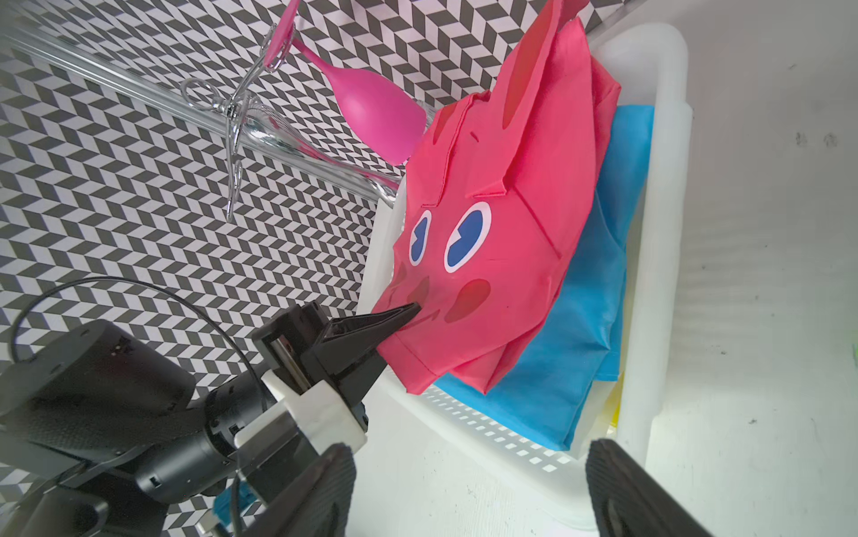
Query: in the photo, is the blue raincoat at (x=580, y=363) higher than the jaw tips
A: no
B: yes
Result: B
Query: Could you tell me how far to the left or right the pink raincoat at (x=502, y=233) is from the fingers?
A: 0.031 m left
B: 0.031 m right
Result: B
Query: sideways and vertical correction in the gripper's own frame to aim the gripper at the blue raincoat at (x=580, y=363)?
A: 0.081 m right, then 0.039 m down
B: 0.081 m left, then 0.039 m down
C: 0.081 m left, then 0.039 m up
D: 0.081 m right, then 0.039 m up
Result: A
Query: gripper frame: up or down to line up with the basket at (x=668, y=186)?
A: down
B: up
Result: B
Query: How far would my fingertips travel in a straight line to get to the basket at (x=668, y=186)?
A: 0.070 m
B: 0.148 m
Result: B
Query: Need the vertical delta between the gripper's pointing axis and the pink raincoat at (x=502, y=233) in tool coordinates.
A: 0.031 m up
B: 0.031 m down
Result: A
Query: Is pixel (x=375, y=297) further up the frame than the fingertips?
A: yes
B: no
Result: A
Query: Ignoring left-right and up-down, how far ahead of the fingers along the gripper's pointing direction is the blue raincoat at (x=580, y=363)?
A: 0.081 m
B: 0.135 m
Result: A
